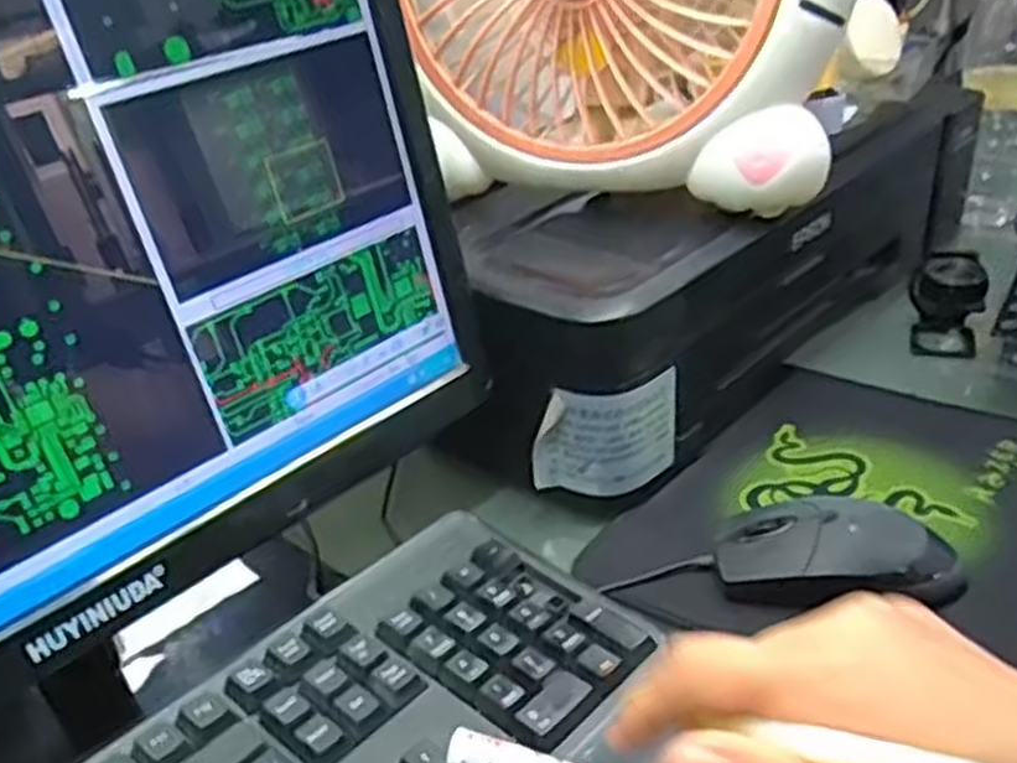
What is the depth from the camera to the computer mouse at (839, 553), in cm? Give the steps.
Edges: (711, 559), (957, 555)
True size across the view ≈ 11.7 cm
Apparent size = √((957 - 711)² + (559 - 555)²) = 246 px
Focal length ≈ 980 px
Depth = focal length · true size / apparent size = 980 · 11.7 / 246 = 46.6 cm
